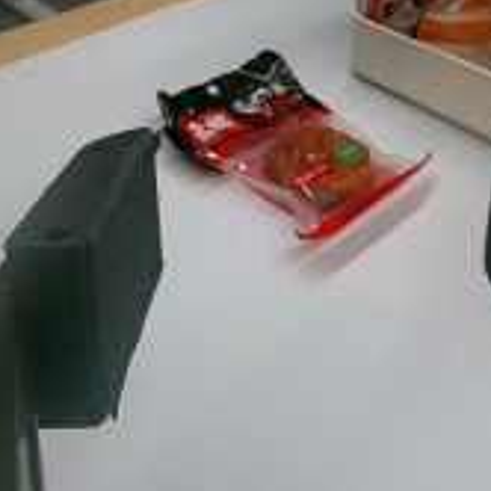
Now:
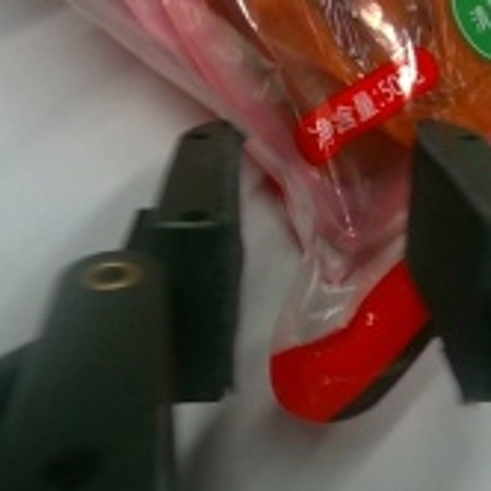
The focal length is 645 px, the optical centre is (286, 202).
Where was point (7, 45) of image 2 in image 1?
[210, 180]
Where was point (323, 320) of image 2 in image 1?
[311, 230]
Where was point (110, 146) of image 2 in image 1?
[245, 204]
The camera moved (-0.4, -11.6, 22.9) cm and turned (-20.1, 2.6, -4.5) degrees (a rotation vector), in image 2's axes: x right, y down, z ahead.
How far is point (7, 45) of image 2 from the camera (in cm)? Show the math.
Match in image 1: (210, 180)
Lens distortion: small
With the camera's turn undone = (210, 180) rotated by (20.1, -2.6, 4.5) degrees = (184, -68)
Disparity in x = 184 − 7 = 177 px
Pixels from centre = 184 − 286 = -102 px
Depth = (focal length × move right − pixels from centre × move ahead) / disparity = (645 × (-0.4) − (-102) × 22.9) / 177 = (-258 − (-2335.8)) / 177 = 2077.8 / 177 = 11.7 cm
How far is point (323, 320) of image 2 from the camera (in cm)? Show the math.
Match in image 1: (311, 230)
Lens distortion: small
With the camera's turn undone = (311, 230) rotated by (20.1, -2.6, 4.5) degrees = (289, -2)
Disparity in y = -2 − 320 = -322 px
Pixels from centre = -2 − 202 = -204 px
Depth = (focal length × move down − pixels from centre × move ahead) / disparity = (645 × (-11.6) − (-204) × 22.9) / (-322) = (-7482 − (-4671.6)) / (-322) = -2810.4 / (-322) = 8.7 cm
